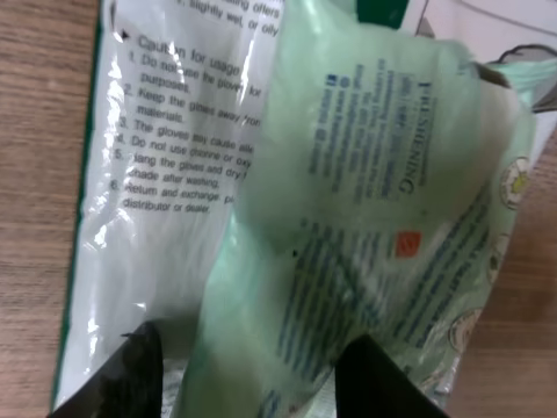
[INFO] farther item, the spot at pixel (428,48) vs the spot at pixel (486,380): the spot at pixel (486,380)
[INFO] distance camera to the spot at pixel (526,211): 0.141 metres
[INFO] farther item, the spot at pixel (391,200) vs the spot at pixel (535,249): the spot at pixel (535,249)
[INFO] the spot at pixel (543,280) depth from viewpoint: 0.153 metres
